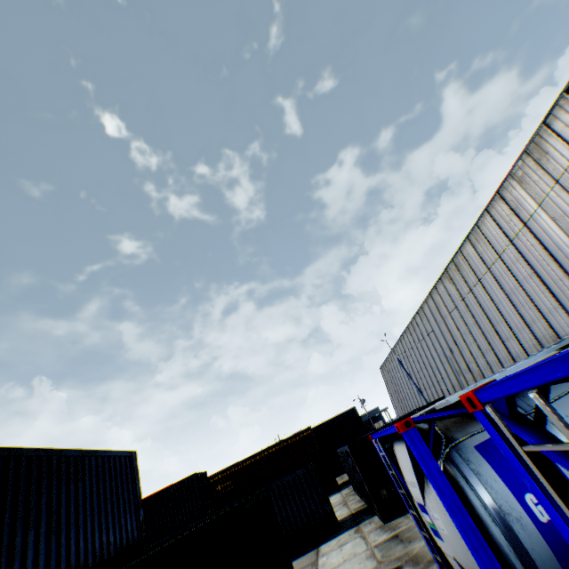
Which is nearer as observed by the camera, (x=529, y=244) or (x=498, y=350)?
(x=529, y=244)

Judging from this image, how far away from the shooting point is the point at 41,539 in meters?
6.25

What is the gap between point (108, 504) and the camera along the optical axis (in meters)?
8.45

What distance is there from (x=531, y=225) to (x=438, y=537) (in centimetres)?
1767

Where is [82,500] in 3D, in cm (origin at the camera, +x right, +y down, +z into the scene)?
(-543, 579, 764)

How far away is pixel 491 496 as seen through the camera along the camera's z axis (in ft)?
12.0

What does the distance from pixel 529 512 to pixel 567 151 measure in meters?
16.7

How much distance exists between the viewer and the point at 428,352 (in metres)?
32.1

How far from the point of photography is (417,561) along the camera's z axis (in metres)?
7.43

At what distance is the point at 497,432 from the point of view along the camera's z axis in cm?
203

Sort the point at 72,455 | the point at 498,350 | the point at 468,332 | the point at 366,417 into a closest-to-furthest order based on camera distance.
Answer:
the point at 72,455
the point at 498,350
the point at 468,332
the point at 366,417

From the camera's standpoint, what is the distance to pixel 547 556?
3.34 m

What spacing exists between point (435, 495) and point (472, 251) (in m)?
21.4

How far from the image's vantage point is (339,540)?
1233cm

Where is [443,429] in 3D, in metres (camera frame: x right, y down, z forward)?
(2.46, 2.25, 4.41)

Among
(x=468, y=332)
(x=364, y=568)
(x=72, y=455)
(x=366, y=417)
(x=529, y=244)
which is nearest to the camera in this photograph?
(x=72, y=455)

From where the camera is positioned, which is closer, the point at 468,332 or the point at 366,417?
the point at 468,332

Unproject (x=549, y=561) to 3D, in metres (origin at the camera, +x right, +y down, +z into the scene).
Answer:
(3.10, 3.23, 3.32)

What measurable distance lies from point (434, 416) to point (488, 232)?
64.7 feet

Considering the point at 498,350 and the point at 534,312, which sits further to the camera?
the point at 498,350

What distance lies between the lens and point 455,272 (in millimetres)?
23828

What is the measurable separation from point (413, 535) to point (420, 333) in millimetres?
26886

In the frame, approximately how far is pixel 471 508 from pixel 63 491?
9097 mm
